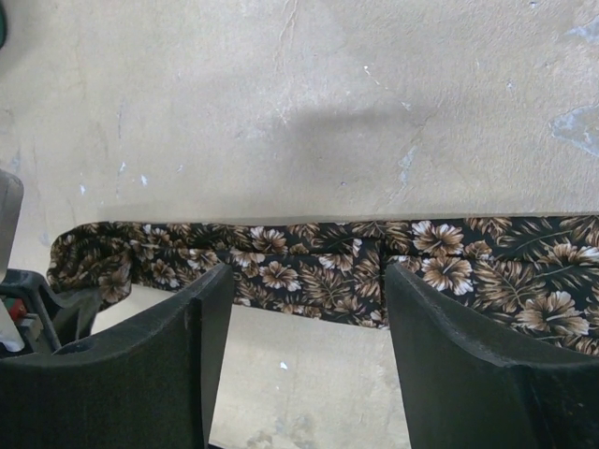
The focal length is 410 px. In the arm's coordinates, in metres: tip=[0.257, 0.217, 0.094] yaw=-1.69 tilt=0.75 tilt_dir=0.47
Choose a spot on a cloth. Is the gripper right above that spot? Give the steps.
Cloth: pixel (587, 281)
Going straight down, the gripper lands at: (376, 223)
Error right in the picture ~ 0.096 m
Error up in the picture ~ -0.014 m
Picture right, in the arm's axes = (cos(yaw), sin(yaw)) = (cos(-1.69), sin(-1.69)) = (-0.119, -0.993)
Picture up, in the arm's axes = (-sin(yaw), cos(yaw)) = (0.993, -0.119)
Move = error right * picture right + error up * picture up = 0.096 * (-0.119, -0.993) + (-0.014) * (0.993, -0.119) = (-0.025, -0.094) m
Goal = tip + move = (0.257, 0.217) + (-0.025, -0.094) = (0.232, 0.123) m
Length of the move = sqrt((-0.025)**2 + (-0.094)**2) = 0.097 m
Lined up (within 0.02 m)? 0.097 >= 0.02, so no
